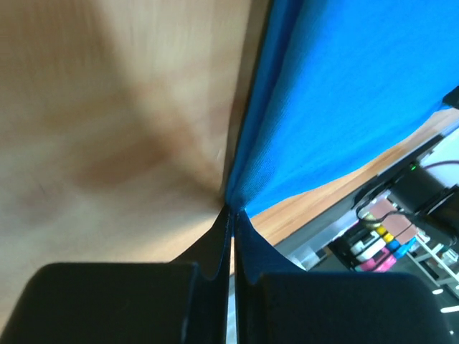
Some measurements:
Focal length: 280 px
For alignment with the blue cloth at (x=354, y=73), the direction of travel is right.
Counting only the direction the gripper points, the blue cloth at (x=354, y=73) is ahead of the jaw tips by 1.6 cm.
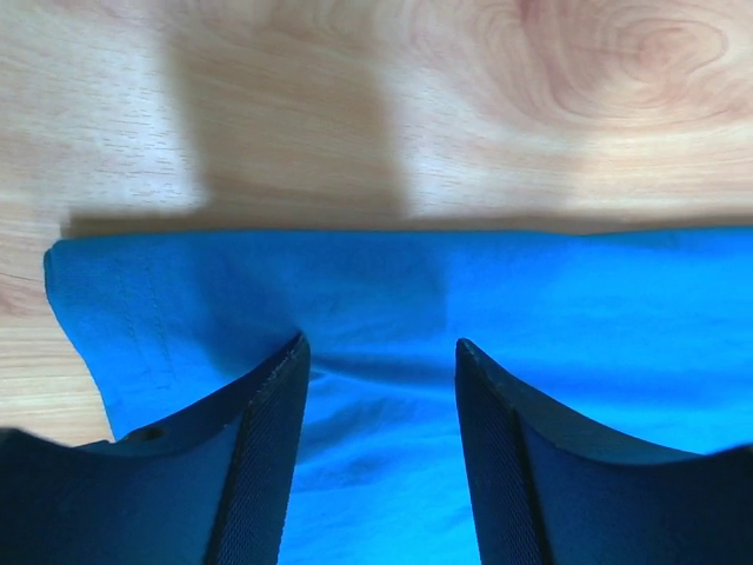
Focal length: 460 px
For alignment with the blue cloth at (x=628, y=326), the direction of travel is right.
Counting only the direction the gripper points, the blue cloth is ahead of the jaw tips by 2.2 cm.
